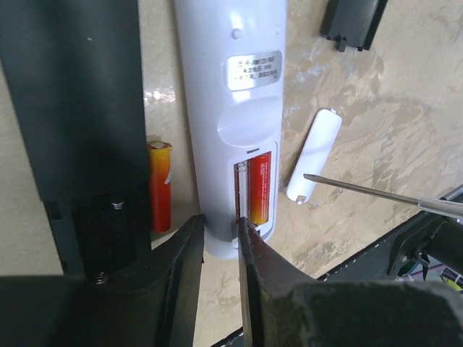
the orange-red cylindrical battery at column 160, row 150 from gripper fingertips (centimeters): 5.4
